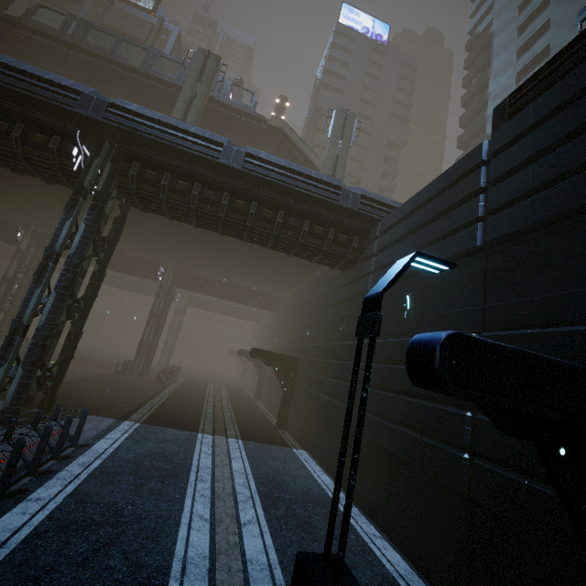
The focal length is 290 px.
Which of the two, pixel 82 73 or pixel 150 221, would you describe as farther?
pixel 82 73

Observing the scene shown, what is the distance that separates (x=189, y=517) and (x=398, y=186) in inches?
3246

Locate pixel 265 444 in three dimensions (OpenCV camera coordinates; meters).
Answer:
(-1.43, 8.04, 15.55)

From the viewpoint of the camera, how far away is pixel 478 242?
26.3 feet

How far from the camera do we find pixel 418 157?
74.7 meters

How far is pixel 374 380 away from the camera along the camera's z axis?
1114 centimetres

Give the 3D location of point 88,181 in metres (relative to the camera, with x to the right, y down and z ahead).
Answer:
(-8.80, -4.78, 12.60)

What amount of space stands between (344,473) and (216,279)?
24.8 meters

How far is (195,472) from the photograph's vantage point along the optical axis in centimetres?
1012

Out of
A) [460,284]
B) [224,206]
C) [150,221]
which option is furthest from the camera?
[150,221]

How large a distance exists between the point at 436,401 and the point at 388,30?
7098 cm

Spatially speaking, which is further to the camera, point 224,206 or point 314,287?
point 314,287

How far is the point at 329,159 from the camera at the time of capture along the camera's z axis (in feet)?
92.4

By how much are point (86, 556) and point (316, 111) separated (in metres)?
56.0

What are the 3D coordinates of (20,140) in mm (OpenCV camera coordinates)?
(-11113, -6219, 11953)

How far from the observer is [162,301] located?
3119 cm

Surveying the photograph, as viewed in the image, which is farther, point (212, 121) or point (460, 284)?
point (212, 121)

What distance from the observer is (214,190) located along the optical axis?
13.8 meters

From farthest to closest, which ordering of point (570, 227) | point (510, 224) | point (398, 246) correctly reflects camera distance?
point (398, 246) > point (510, 224) > point (570, 227)

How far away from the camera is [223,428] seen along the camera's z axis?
55.5 feet

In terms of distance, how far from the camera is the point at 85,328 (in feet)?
204

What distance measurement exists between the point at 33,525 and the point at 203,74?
31976mm

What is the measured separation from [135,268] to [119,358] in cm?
2094
